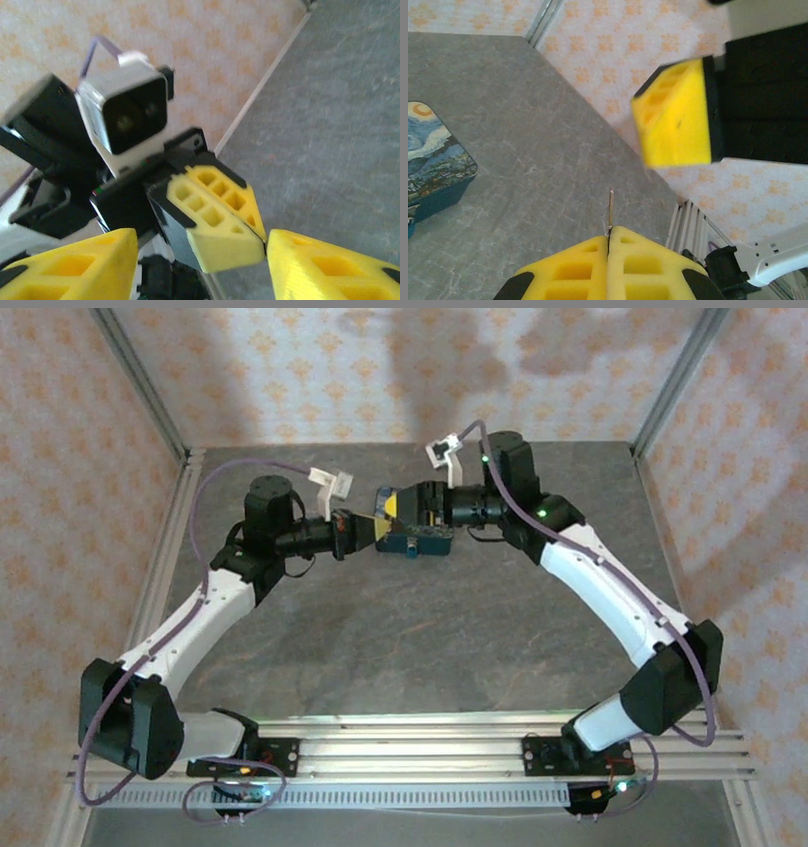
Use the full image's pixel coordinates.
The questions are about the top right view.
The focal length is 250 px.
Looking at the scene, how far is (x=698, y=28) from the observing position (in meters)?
0.62

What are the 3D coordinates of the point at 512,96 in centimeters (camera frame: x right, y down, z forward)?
(-21.2, -12.4, 56.4)

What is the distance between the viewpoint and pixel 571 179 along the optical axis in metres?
0.52

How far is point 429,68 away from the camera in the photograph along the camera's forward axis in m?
0.46

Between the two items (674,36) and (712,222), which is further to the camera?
(712,222)

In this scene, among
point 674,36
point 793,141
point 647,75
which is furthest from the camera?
point 647,75

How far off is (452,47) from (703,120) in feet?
1.97

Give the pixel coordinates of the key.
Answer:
(611, 209)

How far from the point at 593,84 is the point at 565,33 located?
17.8 centimetres

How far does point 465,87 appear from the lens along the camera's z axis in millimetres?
488

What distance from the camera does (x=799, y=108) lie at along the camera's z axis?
0.12m

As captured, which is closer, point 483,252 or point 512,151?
point 483,252

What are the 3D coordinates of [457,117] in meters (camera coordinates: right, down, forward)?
(-0.263, -0.058, 0.433)

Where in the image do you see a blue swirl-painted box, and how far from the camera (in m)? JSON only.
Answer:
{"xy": [436, 165], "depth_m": 0.283}

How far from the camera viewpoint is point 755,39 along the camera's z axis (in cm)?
12.3

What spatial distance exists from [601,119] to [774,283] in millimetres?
752

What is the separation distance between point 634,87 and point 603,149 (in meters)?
0.22

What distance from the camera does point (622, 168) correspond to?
66.6 centimetres

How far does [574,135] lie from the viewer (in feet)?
2.04
